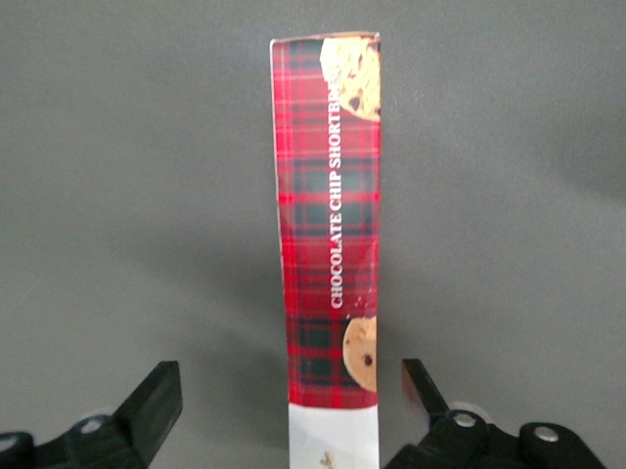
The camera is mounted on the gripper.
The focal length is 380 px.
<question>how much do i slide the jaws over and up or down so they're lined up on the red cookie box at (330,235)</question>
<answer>0.019m to the right / 0.051m up.</answer>
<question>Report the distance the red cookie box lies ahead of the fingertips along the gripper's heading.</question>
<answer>0.024m.</answer>
